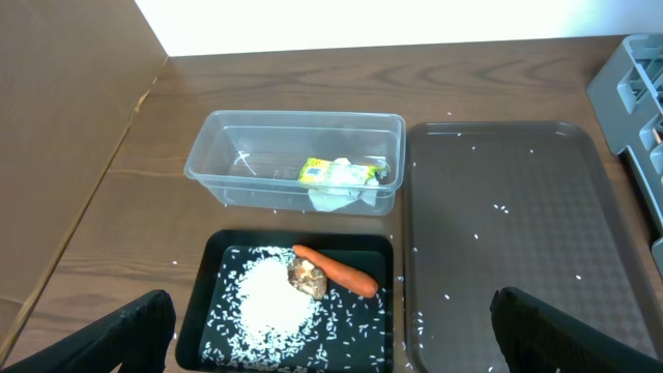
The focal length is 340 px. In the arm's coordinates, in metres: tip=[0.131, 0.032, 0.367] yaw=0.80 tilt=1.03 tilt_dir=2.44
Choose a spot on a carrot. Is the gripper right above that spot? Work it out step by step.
Carrot: pixel (344, 275)
Going straight down, the gripper lands: below the picture
Offset right in the picture ≈ -0.022 m
Offset up in the picture ≈ 0.121 m
Picture right, in the arm's axes = (cos(yaw), sin(yaw)) = (cos(0.80), sin(0.80)) = (0.697, 0.717)
Picture up, in the arm's axes = (-sin(yaw), cos(yaw)) = (-0.717, 0.697)
Move = offset right * picture right + offset up * picture up = -0.022 * (0.697, 0.717) + 0.121 * (-0.717, 0.697) = (-0.102, 0.069) m
New position = tip + move = (0.131, 0.032) + (-0.102, 0.069) = (0.029, 0.101) m
Length of the move = sqrt((-0.102)^2 + 0.069^2) = 0.123 m
Lined up (within 0.02 m)? 0.123 >= 0.02, so no
